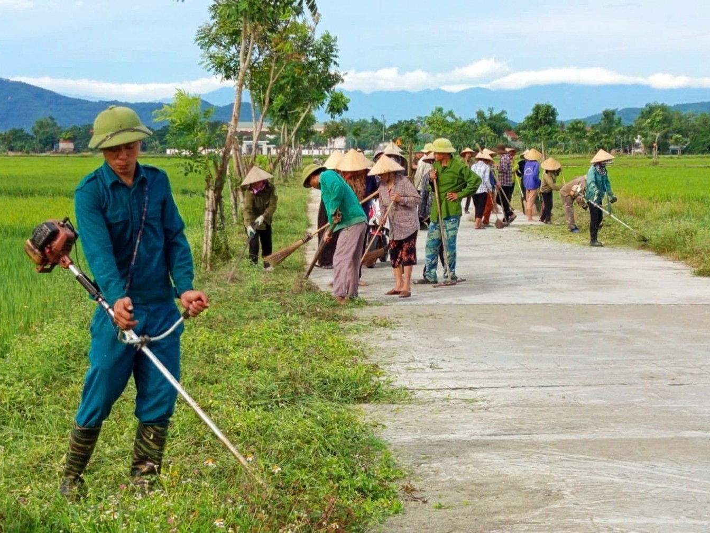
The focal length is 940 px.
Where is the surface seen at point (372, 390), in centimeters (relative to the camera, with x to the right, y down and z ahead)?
(12, 84, 640)

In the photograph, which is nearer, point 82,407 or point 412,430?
point 82,407

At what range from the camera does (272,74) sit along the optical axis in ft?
65.5

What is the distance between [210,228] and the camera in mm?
12068

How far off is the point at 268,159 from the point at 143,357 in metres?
22.7

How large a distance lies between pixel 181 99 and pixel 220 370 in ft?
22.5

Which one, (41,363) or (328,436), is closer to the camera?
(328,436)

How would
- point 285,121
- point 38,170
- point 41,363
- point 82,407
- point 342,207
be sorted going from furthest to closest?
point 38,170 → point 285,121 → point 342,207 → point 41,363 → point 82,407

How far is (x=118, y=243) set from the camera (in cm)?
426

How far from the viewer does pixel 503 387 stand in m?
6.62

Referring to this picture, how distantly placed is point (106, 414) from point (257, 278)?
22.4 ft

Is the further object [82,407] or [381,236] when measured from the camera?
[381,236]

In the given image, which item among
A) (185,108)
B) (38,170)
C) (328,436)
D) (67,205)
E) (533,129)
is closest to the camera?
(328,436)

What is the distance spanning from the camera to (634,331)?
8.62 meters

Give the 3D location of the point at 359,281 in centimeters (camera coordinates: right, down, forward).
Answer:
(6, 19, 1216)

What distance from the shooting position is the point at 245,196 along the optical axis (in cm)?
1245

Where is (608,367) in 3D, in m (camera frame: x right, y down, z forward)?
(1.94, 0.77, 7.21)

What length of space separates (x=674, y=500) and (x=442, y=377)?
2614 mm

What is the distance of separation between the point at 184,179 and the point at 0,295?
30285 millimetres

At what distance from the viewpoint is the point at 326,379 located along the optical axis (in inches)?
255

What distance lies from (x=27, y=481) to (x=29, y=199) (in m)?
22.1

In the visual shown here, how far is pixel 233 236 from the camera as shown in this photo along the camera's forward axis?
630 inches

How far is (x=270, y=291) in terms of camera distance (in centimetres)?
1034
